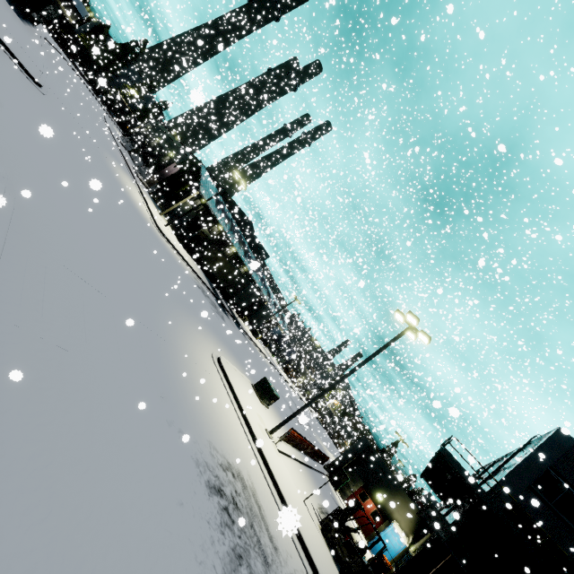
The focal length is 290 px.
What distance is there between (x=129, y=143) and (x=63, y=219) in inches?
2106

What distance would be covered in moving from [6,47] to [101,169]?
276 inches

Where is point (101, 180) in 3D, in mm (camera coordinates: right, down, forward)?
(-11545, -6625, 17891)

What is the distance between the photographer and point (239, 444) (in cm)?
1113

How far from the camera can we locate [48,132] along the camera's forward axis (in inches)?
114

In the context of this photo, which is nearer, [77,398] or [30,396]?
[30,396]

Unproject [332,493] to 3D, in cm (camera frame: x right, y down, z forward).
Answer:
(363, 1658, 2302)

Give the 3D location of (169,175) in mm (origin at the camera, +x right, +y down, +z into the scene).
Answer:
(-16924, -16146, 41500)

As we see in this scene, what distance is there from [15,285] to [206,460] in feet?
20.2

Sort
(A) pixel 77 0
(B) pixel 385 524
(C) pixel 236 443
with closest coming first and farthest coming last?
(C) pixel 236 443, (B) pixel 385 524, (A) pixel 77 0

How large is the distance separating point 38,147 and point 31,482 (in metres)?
12.8

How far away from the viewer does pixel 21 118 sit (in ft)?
37.6

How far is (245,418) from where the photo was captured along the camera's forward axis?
13.4 meters

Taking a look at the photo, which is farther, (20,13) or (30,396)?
(20,13)

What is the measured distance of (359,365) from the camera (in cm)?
1586

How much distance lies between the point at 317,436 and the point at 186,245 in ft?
119

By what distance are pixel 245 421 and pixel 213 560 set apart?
25.2 feet

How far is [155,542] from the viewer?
15.4 feet

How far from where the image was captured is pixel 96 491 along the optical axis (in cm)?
427

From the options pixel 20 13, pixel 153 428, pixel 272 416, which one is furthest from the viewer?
pixel 20 13

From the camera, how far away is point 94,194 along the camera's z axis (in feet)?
47.4

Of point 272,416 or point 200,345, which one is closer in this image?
point 200,345

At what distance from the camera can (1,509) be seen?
3096 millimetres
